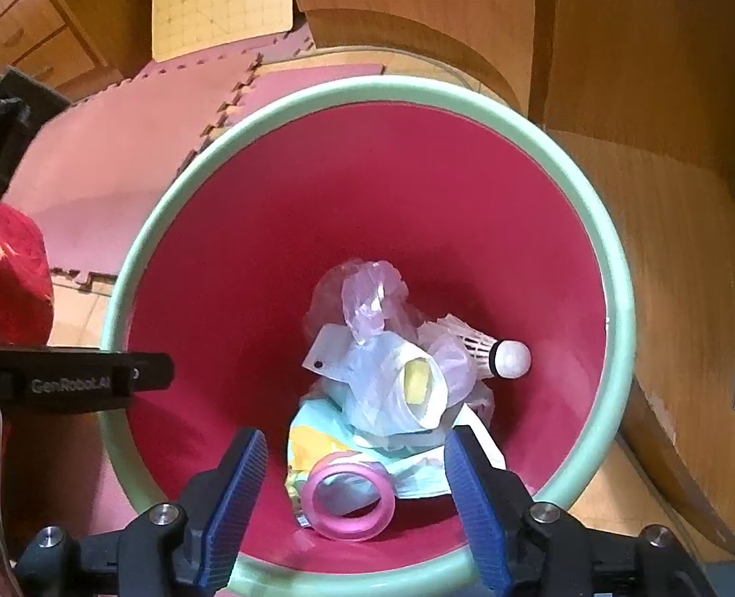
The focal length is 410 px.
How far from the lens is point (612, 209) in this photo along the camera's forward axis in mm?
299

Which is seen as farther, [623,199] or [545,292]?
[623,199]

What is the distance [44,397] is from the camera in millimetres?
84

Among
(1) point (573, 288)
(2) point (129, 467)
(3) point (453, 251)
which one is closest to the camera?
(2) point (129, 467)

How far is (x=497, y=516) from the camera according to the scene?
0.255 feet

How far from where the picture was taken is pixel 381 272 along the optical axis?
215 mm

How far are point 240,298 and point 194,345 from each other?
5.2cm

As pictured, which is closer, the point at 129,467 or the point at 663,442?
the point at 129,467

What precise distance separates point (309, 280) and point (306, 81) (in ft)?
1.68

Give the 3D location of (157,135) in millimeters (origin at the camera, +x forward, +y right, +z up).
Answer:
(680, -407, 328)

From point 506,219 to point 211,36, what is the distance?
97.6cm

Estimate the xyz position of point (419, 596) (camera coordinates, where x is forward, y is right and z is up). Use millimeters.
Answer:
(102, 17, -92)

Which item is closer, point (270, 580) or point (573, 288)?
point (270, 580)

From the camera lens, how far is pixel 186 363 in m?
0.23

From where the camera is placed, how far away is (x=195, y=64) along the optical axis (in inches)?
31.30

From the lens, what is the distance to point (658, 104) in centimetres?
26.9

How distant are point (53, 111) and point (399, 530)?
0.760 feet

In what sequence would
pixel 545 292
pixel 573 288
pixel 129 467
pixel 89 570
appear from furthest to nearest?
pixel 545 292
pixel 573 288
pixel 129 467
pixel 89 570

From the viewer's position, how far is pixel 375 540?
173 mm

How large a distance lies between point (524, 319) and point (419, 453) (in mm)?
109

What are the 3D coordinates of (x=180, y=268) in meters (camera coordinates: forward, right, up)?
(0.225, -0.111, 0.019)

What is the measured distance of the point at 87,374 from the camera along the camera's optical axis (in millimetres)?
103

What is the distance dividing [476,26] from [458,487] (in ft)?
1.66
